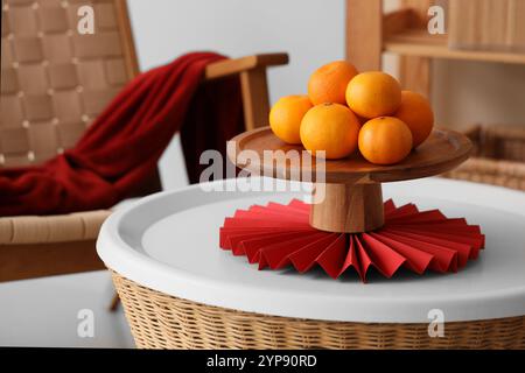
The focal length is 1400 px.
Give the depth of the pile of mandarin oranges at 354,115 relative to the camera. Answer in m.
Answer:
1.63 m
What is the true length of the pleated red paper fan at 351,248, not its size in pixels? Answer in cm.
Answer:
31 cm
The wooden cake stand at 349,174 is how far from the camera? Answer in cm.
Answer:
157 cm
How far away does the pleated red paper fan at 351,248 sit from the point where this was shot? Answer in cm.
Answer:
163 cm
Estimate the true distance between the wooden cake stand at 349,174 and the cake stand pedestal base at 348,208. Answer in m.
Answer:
0.10 m
